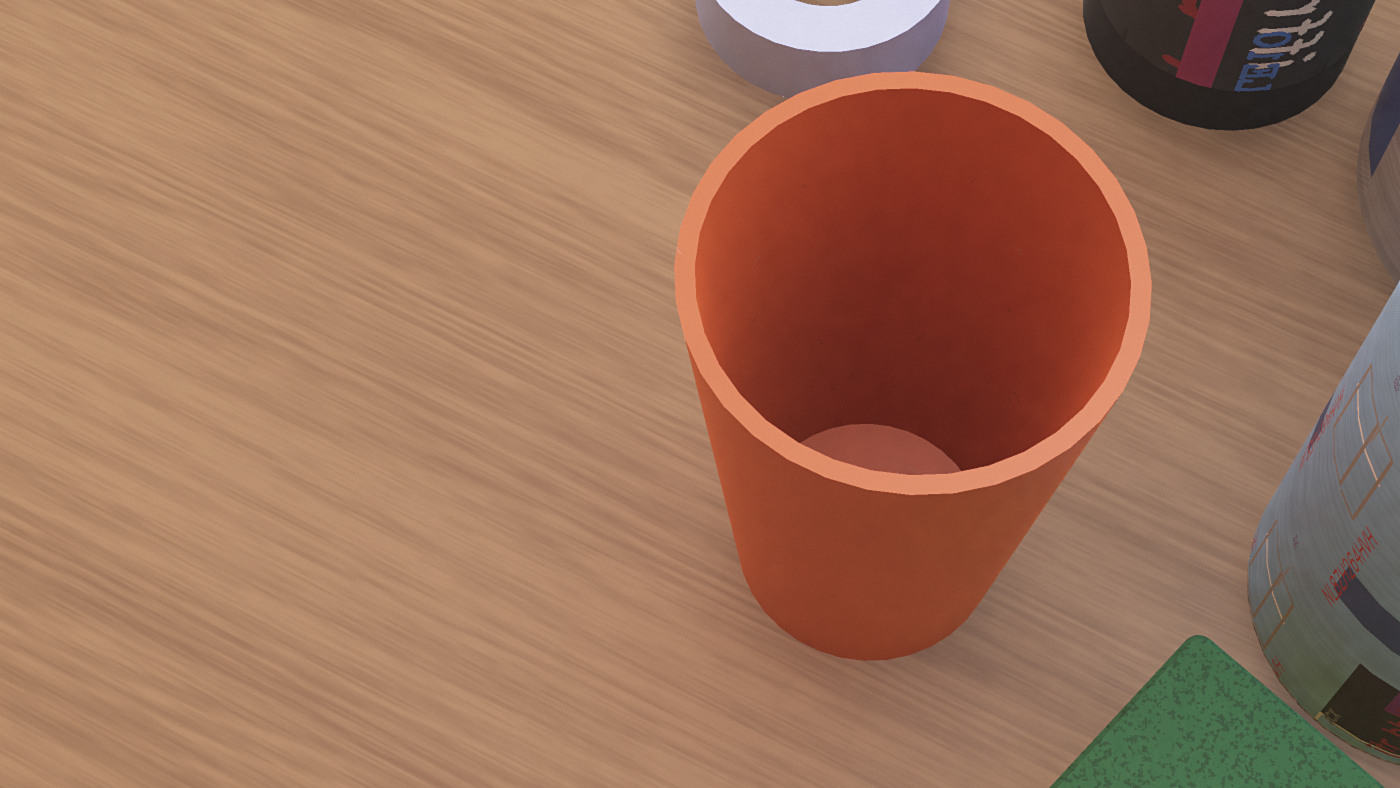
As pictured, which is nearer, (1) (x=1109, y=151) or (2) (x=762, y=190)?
(2) (x=762, y=190)

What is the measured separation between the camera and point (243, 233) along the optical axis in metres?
0.47

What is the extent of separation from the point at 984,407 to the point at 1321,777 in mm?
87

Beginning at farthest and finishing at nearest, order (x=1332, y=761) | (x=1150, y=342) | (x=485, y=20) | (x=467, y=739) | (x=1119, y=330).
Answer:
(x=485, y=20) > (x=1150, y=342) > (x=467, y=739) > (x=1332, y=761) > (x=1119, y=330)

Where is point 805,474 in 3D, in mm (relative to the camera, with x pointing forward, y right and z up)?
(330, 15, -11)

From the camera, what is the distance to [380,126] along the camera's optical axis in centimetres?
47.5

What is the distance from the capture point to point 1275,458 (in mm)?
444

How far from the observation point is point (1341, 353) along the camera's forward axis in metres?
0.45

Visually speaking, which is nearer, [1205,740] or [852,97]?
[852,97]

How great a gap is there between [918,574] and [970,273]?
2.16 inches

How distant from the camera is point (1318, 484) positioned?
37.8cm

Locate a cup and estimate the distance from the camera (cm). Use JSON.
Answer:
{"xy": [902, 344], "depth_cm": 41.7}

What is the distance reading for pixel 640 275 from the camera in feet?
1.51

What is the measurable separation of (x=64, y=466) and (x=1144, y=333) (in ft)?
0.71

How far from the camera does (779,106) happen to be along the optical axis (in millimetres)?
352

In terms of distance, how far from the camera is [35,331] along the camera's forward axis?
456 millimetres

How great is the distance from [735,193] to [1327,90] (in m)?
0.18

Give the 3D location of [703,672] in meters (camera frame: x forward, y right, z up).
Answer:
(0.426, 0.001, -0.051)
